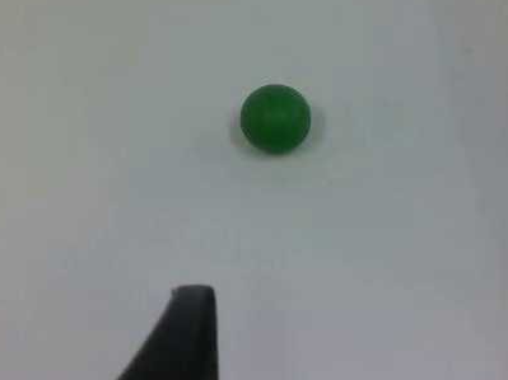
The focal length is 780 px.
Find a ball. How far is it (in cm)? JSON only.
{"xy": [275, 118], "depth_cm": 47.0}
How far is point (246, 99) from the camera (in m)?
0.491
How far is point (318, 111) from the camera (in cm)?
51.2
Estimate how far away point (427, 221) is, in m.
0.451
